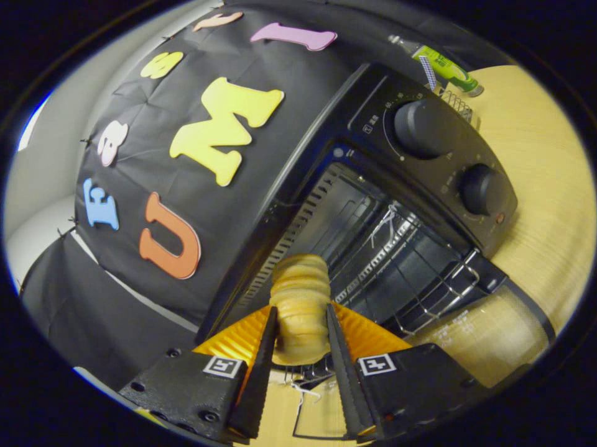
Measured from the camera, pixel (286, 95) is 17.5 in away.
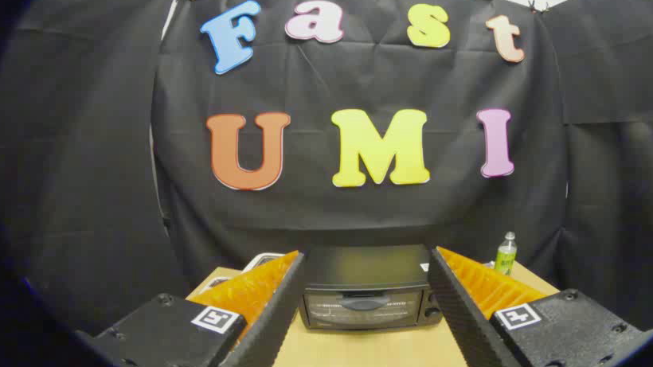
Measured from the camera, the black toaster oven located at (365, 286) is 19.6 in away.
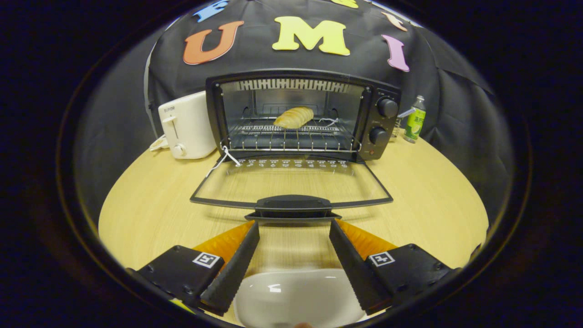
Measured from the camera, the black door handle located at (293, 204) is 5.6 in away.
